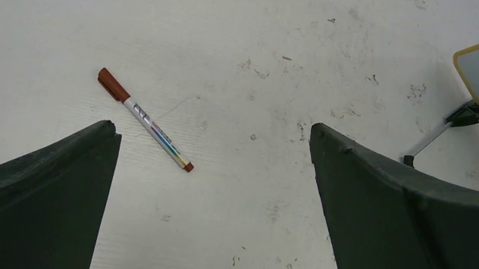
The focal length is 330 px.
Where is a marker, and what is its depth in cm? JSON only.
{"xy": [108, 81], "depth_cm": 34.5}
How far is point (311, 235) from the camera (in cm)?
36.1
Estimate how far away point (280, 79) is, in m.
0.402
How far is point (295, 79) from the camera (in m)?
0.407
